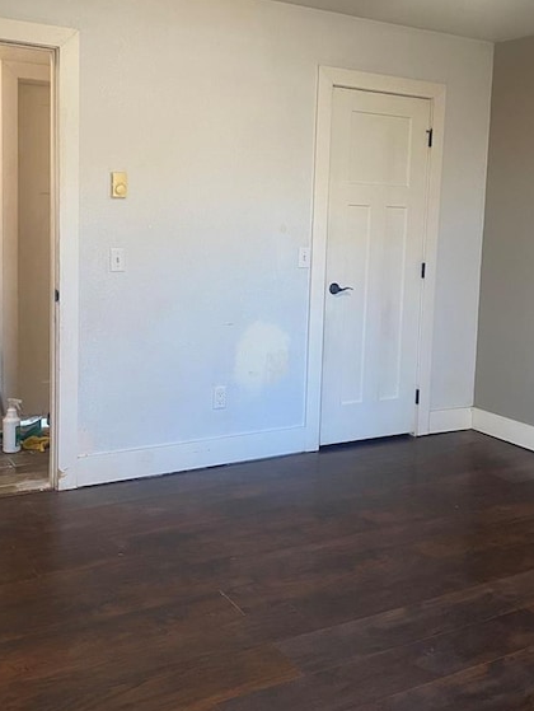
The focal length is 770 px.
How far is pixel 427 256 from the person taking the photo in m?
4.65

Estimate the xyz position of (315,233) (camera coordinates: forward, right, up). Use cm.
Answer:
(423, 27, 68)

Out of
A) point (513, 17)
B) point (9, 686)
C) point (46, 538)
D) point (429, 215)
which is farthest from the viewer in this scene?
point (429, 215)

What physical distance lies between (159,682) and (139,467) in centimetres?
172

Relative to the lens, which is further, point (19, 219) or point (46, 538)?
point (19, 219)

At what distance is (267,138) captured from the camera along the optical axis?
400cm

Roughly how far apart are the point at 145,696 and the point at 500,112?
382cm

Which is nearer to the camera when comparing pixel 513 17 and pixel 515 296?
pixel 513 17

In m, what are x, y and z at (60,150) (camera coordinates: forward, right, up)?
(3.51, -0.93, 0.93)

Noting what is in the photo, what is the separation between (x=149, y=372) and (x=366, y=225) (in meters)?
1.51

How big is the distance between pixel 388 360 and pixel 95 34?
242 cm

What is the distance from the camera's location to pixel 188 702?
2262mm

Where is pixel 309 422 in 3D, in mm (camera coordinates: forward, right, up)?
(4436, 246, -380)

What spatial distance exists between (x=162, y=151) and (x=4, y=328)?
169cm

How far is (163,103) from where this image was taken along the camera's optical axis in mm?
3703

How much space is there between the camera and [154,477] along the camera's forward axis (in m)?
4.01

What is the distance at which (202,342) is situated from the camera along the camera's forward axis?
4032mm

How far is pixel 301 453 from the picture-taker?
14.6 ft

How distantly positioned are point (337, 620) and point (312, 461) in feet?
5.50

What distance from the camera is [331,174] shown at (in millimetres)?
4239

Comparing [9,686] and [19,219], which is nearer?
[9,686]

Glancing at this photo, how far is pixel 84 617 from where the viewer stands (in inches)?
106

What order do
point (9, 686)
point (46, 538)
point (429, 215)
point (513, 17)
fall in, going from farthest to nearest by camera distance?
1. point (429, 215)
2. point (513, 17)
3. point (46, 538)
4. point (9, 686)
